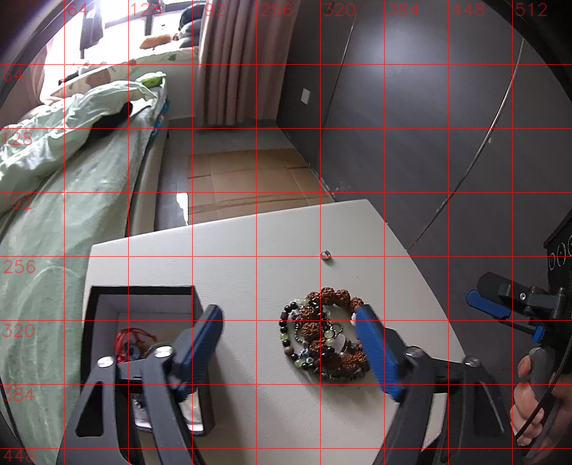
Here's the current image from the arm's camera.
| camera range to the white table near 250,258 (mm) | 251 |
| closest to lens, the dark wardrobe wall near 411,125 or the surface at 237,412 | surface at 237,412 |
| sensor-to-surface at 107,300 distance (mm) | 148 |
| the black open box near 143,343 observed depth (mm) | 155 |
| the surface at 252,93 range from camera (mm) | 1216 |
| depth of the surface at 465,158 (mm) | 402 |
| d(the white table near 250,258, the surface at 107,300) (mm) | 165 |
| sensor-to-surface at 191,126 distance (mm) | 1330 |
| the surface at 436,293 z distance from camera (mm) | 578 |
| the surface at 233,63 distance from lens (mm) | 961 |
